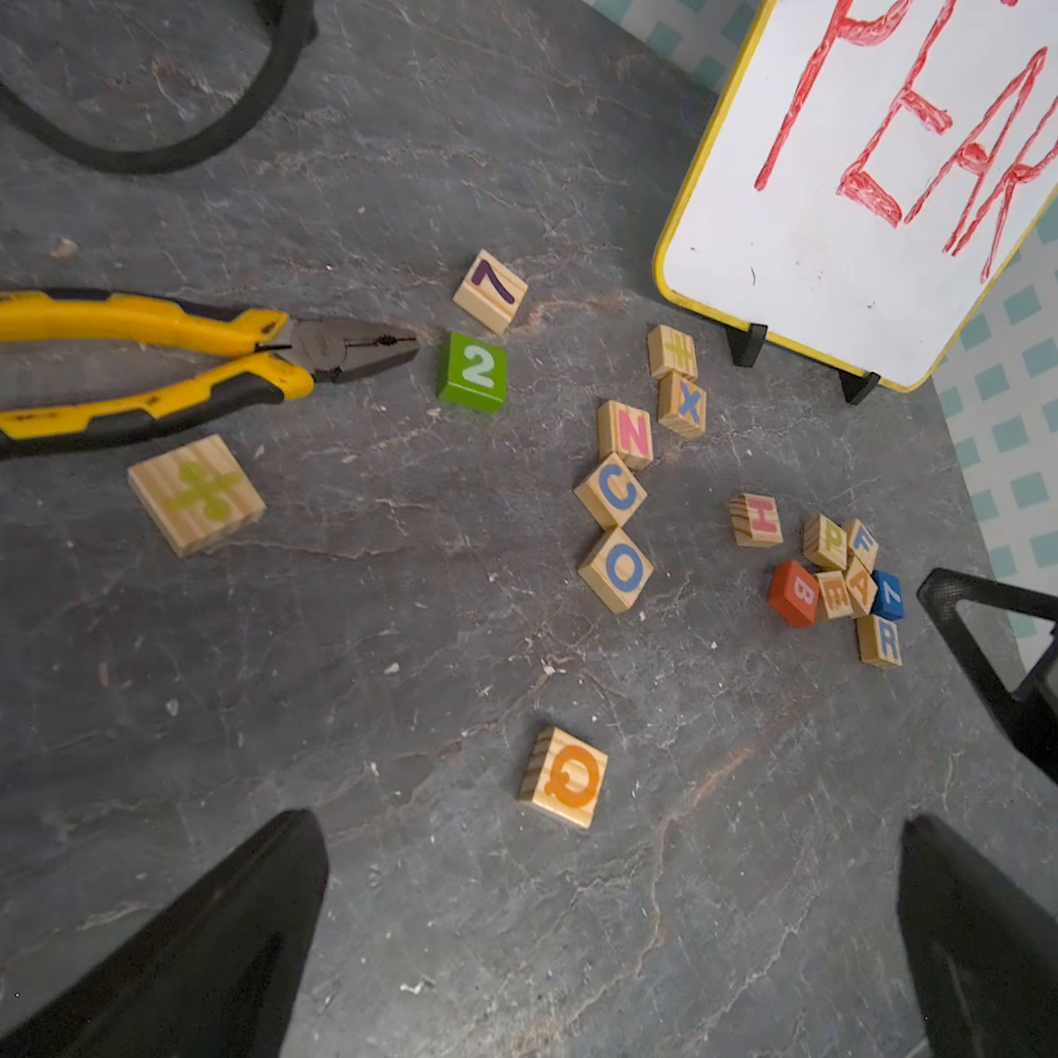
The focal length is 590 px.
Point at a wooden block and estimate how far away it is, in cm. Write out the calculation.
Location: (199, 497)
Endpoints: (171, 451), (223, 539)
Span in pixels = √((223 − 171)² + (539 − 451)²) = 102 px
Physical span ≈ 3.3 cm
Distance from the camera = focal length × physical span ÷ span in pixels = 590 × 3.3 ÷ 102 = 19.1 cm
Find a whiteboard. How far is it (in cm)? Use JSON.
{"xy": [905, 126], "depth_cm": 36.9}
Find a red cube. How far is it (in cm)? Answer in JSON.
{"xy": [793, 597], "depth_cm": 37.4}
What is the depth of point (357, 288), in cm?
28.1
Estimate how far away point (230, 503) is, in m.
0.208
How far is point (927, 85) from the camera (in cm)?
36.0
